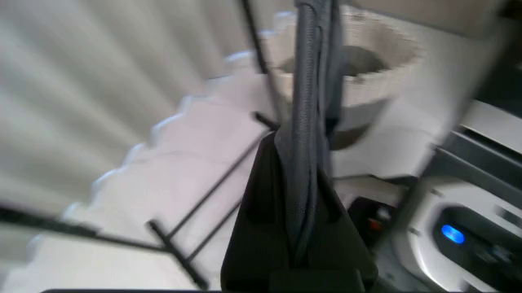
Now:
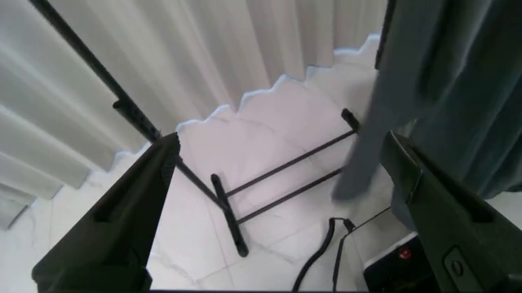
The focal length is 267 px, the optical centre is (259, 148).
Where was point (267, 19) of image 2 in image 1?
[146, 50]
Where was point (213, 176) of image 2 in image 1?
[150, 222]
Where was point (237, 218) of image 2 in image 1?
[187, 256]
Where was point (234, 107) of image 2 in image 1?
[148, 144]
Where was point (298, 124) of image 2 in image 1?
[216, 140]
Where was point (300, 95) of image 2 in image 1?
[209, 111]
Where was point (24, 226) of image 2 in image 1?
out of view
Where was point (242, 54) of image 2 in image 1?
[134, 91]
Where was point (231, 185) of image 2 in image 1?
[170, 224]
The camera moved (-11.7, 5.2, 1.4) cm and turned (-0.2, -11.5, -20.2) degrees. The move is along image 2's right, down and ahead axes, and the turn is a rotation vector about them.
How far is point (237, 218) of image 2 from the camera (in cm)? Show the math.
In image 1: (187, 256)
Lens distortion: small
Without the rotation = (187, 256) rotated by (0.2, 11.5, 20.2) degrees = (210, 229)
Shift in x = 210 - 237 = -27 px
Pixels from centre = 210 - 259 = -49 px
Depth = (focal length × move right - pixels from centre × move ahead) / shift = (267 × (-11.7) - (-49) × 1.4) / (-27) = (-3123.9 - (-68.6)) / (-27) = -3055.3 / (-27) = 113.2 cm
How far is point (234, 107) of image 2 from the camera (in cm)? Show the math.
In image 1: (148, 144)
Lens distortion: small
Without the rotation = (148, 144) rotated by (0.2, 11.5, 20.2) degrees = (213, 116)
Shift in x = 213 - 234 = -21 px
Pixels from centre = 213 - 259 = -46 px
Depth = (focal length × move right - pixels from centre × move ahead) / shift = (267 × (-11.7) - (-46) × 1.4) / (-21) = (-3123.9 - (-64.4)) / (-21) = -3059.5 / (-21) = 145.7 cm
